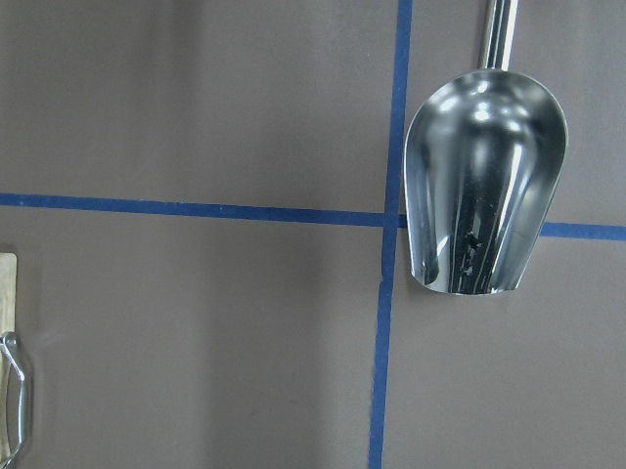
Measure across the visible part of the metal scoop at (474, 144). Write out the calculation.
Actual size: about 9.6 cm
Edge pixels: (410, 127), (560, 168)
Size in pixels = sqrt((560 - 410)^2 + (168 - 127)^2) = 156 px
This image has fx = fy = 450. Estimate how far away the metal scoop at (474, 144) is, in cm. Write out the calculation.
Depth = focal length * actual size / size in pixels = 450 * 9.6 / 156 = 27.7 cm
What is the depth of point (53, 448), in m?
0.356
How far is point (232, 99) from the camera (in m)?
0.337
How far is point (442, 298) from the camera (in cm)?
32.2
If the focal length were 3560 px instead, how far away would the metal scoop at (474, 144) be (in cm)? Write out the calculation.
Depth = focal length * actual size / size in pixels = 3560 * 9.6 / 156 = 219.1 cm
